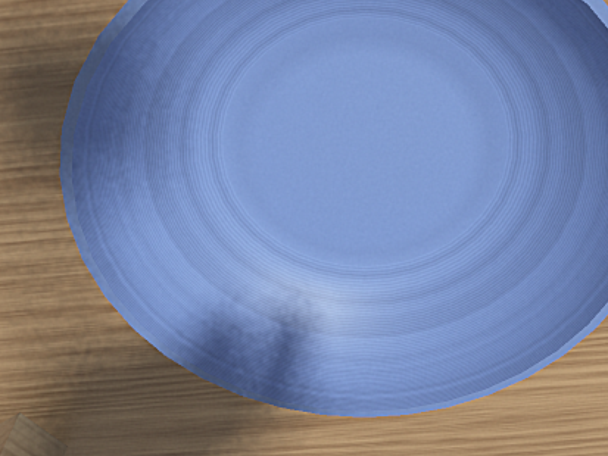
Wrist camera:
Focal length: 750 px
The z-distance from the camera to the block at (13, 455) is 30.5 centimetres.
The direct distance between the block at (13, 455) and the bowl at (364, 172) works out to 18.3 centimetres.
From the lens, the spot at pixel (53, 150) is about 24.2 centimetres away.
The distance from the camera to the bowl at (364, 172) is 23.5 centimetres.
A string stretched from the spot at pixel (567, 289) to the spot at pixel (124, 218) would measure 13.5 centimetres.
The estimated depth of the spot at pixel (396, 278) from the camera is 25.5 centimetres.
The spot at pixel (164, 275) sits 23.7 centimetres from the camera.
